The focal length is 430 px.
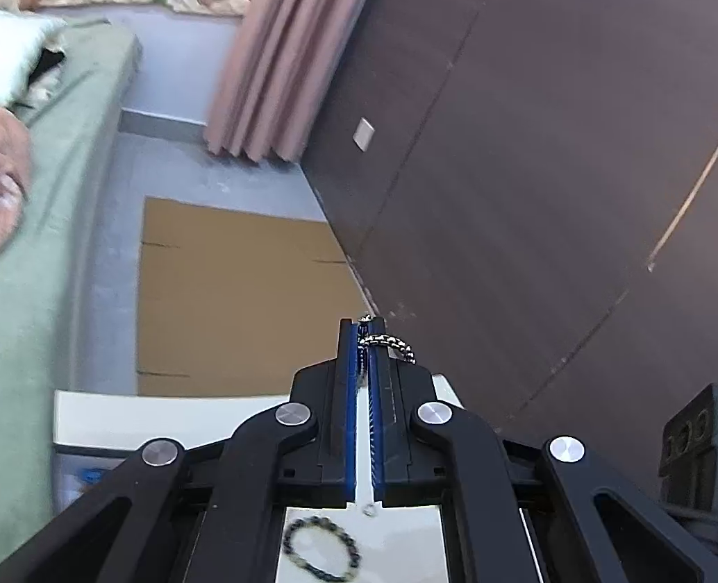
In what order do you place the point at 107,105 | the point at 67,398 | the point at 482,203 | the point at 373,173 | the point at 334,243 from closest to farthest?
the point at 67,398 → the point at 107,105 → the point at 482,203 → the point at 373,173 → the point at 334,243

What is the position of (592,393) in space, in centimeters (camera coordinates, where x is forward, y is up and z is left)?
(70.9, -20.9, -43.7)

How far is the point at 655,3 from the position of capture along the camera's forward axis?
0.539m

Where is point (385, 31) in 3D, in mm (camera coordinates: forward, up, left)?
(1325, 924, -98)

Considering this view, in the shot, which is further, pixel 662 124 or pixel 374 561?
pixel 662 124

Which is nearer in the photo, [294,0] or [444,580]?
[444,580]

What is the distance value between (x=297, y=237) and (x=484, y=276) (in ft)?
2.395

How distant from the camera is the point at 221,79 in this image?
1.433 metres

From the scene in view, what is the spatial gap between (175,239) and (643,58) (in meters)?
1.295

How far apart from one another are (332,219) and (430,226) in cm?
55.5

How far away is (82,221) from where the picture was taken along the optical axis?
571 millimetres

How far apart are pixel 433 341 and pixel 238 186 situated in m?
0.960

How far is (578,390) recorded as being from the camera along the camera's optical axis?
737mm

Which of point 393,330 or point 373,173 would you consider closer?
point 393,330

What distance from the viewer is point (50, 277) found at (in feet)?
1.336

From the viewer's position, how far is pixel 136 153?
1.431 m

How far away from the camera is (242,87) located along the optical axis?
141.7 centimetres

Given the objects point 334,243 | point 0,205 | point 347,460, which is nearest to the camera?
point 347,460

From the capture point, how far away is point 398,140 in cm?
125.0

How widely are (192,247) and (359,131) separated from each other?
709 mm

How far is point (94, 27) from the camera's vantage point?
1015mm

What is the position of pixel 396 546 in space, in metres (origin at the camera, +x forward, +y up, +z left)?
(0.350, -0.243, -0.035)

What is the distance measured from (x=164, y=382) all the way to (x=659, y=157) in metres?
1.083
